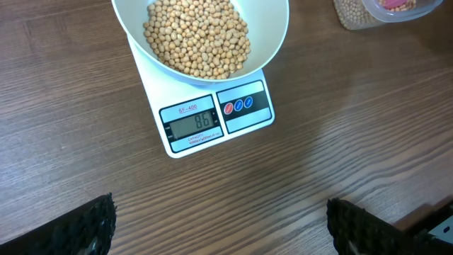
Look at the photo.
Tell me whether the jaws would still fall short of the scale seen at (212,124) once pushed 0.1 m along their axis. Reply YES or NO.

YES

Tell me whether the jaws would still fall short of the bowl seen at (274,44) once pushed 0.3 m along their axis. Reply YES or NO.

NO

In the photo, does the bowl seen at (274,44) appear to the left of the hand? Reply YES or NO.

NO

up/down in my cam frame to face the bowl seen at (274,44)

Move up in the image.

